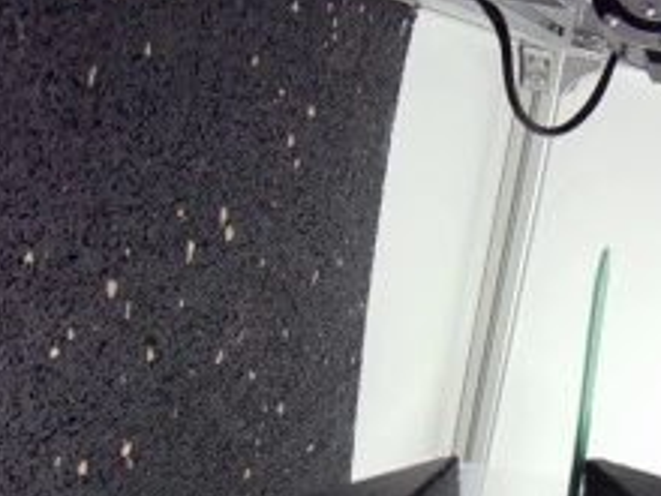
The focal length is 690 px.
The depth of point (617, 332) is 709 mm.
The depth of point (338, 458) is 402 mm.
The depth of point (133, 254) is 206 mm.
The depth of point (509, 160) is 689 mm.
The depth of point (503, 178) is 696 mm.
